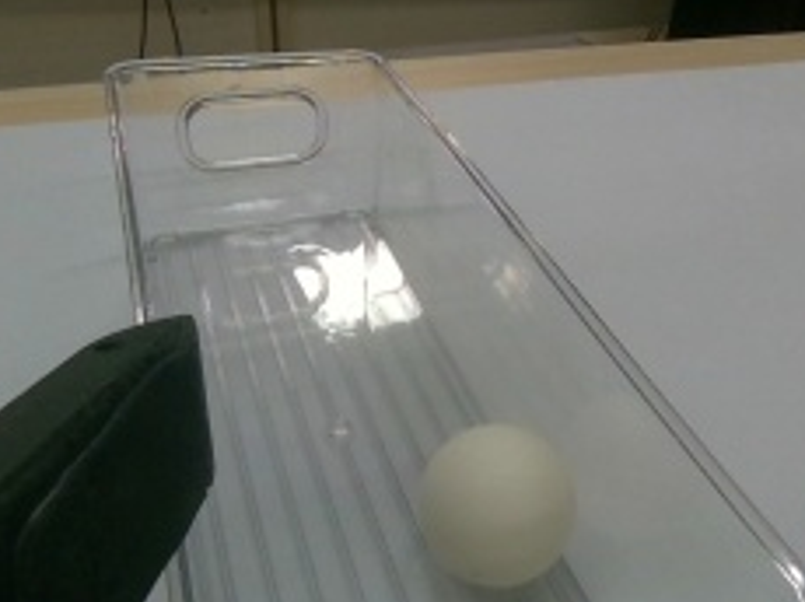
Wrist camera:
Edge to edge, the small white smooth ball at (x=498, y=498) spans 3.8 centimeters.
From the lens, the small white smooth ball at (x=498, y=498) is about 18.2 centimeters away.
